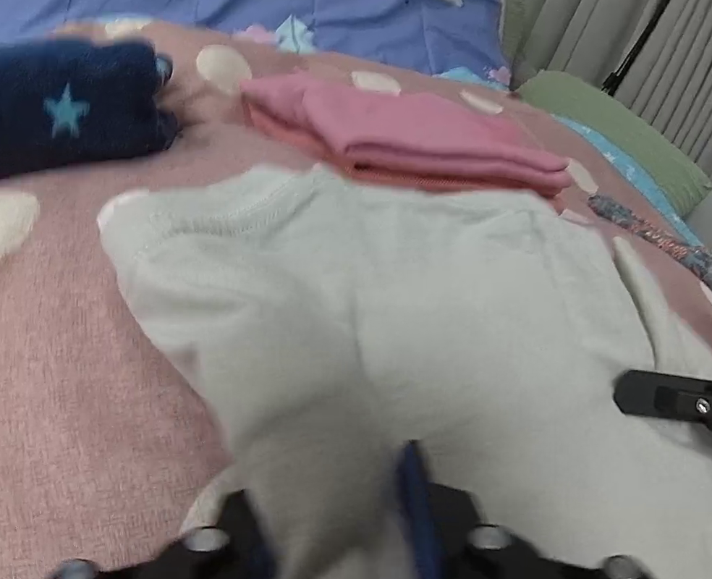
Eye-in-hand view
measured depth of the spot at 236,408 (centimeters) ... 9.5
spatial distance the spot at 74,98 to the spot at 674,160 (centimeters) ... 105.4
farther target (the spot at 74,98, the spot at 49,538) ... spot at 74,98
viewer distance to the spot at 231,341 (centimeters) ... 10.3
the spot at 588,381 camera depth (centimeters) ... 15.2
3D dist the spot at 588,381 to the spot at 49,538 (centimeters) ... 18.2
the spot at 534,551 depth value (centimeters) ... 6.8
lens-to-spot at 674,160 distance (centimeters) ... 77.7
